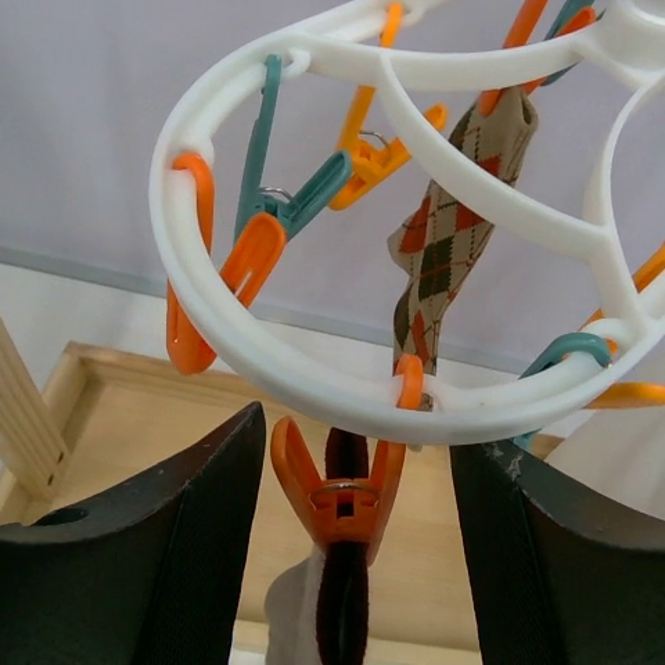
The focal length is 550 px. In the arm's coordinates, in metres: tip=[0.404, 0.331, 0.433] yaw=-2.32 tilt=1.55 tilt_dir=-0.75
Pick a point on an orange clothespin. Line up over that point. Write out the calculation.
Orange clothespin: pixel (338, 509)
Spot straight below the gripper: (262, 641)
Error right in the picture ≈ -0.005 m (as if seen from straight overhead; perspective puts the point's pixel right of the landing spot)
Error up in the picture ≈ -0.030 m (as if seen from straight overhead; perspective puts the point's pixel above the landing spot)
Picture right, in the arm's axes = (cos(yaw), sin(yaw)) = (cos(-2.32), sin(-2.32)) = (-0.681, -0.732)
Picture up, in the arm's axes = (-sin(yaw), cos(yaw)) = (0.732, -0.681)
Move = error right × picture right + error up × picture up = -0.005 × (-0.681, -0.732) + (-0.030) × (0.732, -0.681) = (-0.019, 0.024) m
Goal = tip + move = (0.404, 0.331) + (-0.019, 0.024) = (0.385, 0.355) m
Length of the move = √((-0.019)² + 0.024²) = 0.031 m
Lined up before the move (within 0.02 m)? 0.031 ≥ 0.02, so no
